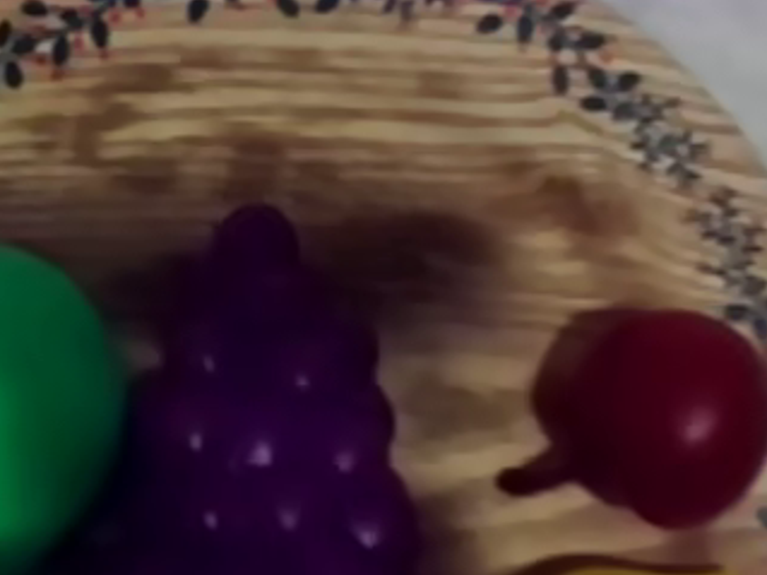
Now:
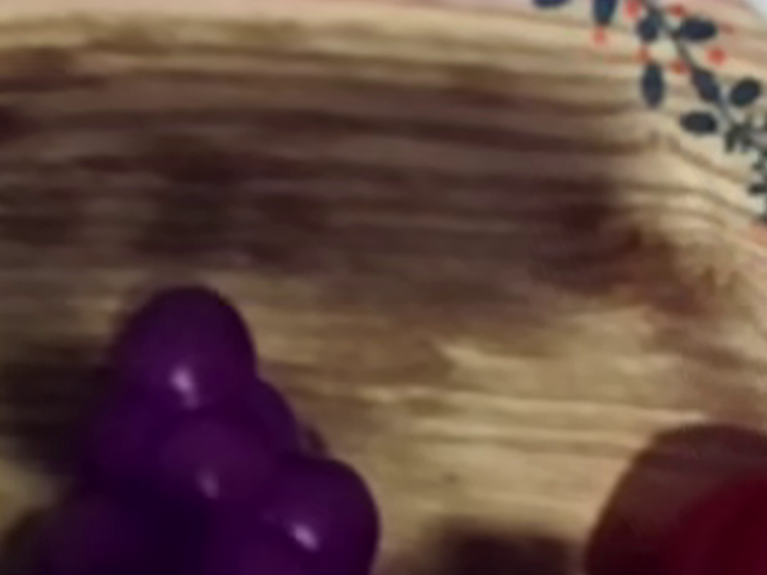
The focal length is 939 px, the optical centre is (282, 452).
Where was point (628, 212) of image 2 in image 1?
[546, 165]
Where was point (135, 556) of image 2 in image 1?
[227, 349]
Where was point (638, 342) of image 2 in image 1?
[559, 253]
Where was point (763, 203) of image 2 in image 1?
[642, 155]
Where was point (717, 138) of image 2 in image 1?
[607, 112]
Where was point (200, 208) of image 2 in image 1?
[259, 168]
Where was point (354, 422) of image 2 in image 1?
[363, 305]
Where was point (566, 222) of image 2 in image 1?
[502, 173]
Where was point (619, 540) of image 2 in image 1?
[551, 387]
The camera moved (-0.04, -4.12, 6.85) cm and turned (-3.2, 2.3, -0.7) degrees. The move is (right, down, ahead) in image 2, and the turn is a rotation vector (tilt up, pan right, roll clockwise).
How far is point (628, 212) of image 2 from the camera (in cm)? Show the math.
Same point in image 1: (546, 165)
Lens distortion: too large to triangulate
Depth ≈ 14.1 cm
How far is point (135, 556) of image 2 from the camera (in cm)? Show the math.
Same point in image 1: (227, 349)
Lens distortion: small
With the camera's turn undone = (227, 349) rotated by (3.2, -2.3, 0.7) degrees = (190, 294)
Shift in y = 294 − 556 = -262 px
Pixels from centre = 294 − 452 = -158 px
Depth = (focal length × move down − pixels from centre × move ahead) ÷ shift = (939 × (-4.12) − (-158) × 6.85) ÷ (-262) = (-3868.68 − (-1082.3)) ÷ (-262) = -2786.38 ÷ (-262) = 10.6 cm
